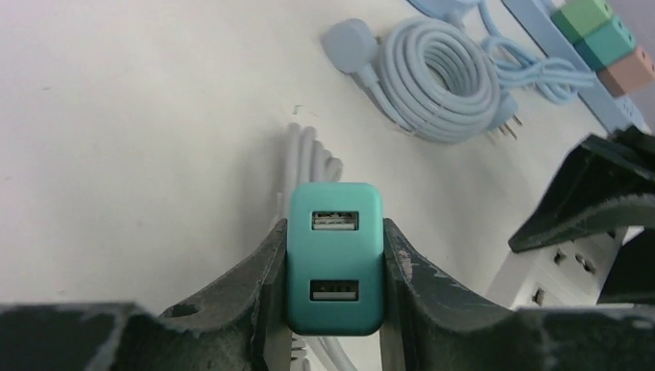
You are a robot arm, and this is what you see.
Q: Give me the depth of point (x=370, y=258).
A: 10.6 cm
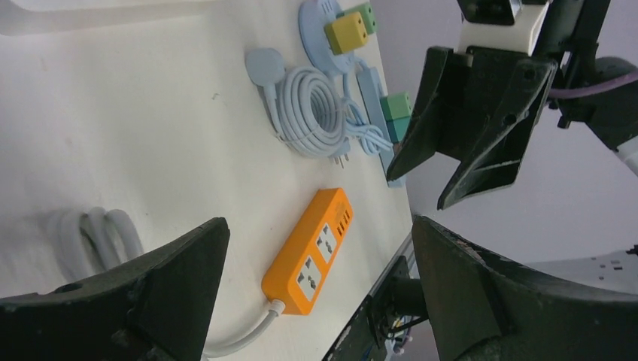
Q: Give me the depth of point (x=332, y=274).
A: 42.1 cm
